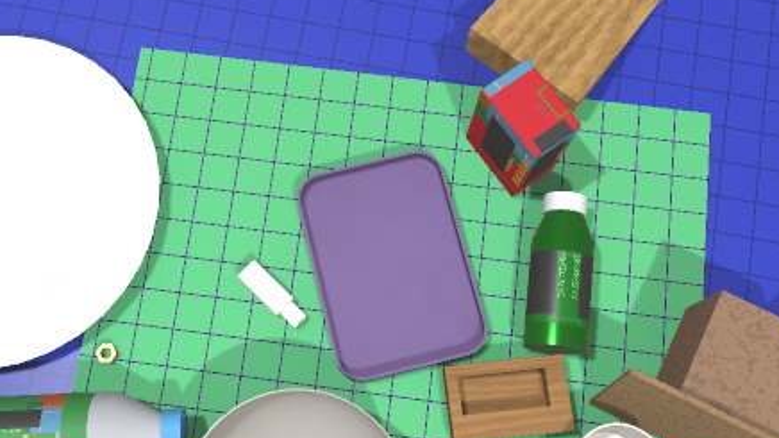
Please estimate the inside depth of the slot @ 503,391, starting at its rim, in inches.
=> 0.6
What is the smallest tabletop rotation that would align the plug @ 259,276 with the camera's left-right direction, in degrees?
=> 44
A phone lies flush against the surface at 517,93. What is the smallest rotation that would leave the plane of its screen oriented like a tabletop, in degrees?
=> 0
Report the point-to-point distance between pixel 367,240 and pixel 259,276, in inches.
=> 3.2
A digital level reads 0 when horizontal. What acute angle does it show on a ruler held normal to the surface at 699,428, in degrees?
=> 11
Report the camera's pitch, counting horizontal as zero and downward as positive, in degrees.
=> 75
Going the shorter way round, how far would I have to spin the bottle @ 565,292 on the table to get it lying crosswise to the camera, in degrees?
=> 84
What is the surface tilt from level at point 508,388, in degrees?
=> 0
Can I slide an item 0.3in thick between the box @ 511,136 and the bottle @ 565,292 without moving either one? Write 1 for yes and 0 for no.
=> 1
